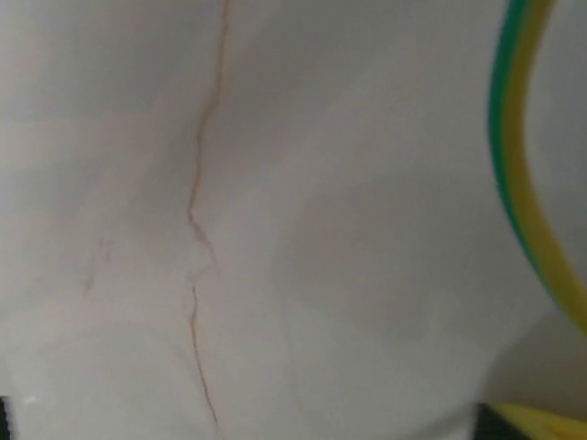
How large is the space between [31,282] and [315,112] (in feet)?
0.332

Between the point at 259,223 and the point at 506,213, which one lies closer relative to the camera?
the point at 506,213

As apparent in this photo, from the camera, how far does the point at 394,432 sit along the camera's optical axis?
0.347 feet

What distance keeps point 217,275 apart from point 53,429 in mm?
91

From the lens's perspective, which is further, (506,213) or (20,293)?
(20,293)

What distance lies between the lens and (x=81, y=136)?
0.417ft

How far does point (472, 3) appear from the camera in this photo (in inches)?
3.28

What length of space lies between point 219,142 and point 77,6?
0.154ft

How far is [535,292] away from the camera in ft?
0.290

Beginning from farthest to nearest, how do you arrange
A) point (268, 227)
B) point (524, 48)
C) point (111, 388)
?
point (111, 388)
point (268, 227)
point (524, 48)

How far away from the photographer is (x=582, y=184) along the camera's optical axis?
82 mm

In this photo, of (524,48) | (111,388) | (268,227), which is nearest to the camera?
(524,48)

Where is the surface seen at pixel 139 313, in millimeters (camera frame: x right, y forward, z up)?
(-38, 132, -23)

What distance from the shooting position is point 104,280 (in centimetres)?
13.5

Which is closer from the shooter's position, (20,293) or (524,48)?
(524,48)

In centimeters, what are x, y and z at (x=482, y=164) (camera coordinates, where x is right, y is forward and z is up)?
(2.9, 8.8, 0.8)

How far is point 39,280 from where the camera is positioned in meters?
0.148

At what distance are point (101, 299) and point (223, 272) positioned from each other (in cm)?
4.1

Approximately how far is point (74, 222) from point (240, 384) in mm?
58

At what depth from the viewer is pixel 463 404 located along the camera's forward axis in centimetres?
9.8

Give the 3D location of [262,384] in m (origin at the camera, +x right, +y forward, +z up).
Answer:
(-0.007, 0.118, -0.036)

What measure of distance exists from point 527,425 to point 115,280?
0.308 feet

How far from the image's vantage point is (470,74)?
0.281ft
